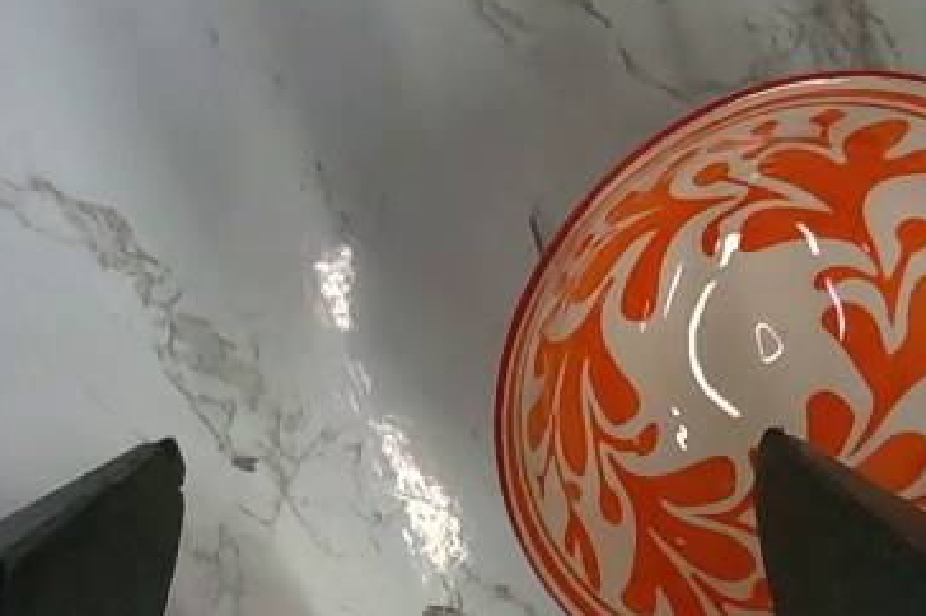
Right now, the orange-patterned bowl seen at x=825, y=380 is 102 mm from the gripper tips.
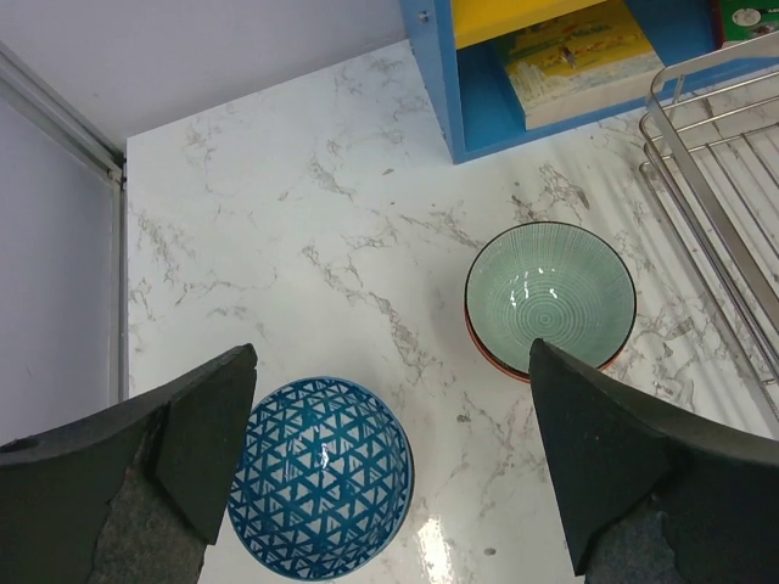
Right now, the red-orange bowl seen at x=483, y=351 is 191 mm from the gripper tips.
